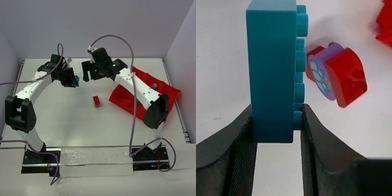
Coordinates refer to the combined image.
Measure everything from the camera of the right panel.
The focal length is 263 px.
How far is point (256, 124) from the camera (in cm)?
12.2
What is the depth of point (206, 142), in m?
0.089
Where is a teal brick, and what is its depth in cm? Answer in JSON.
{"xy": [273, 67], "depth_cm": 11.2}
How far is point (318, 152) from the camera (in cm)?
8.1
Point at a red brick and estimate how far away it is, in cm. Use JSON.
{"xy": [344, 74], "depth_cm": 26.6}
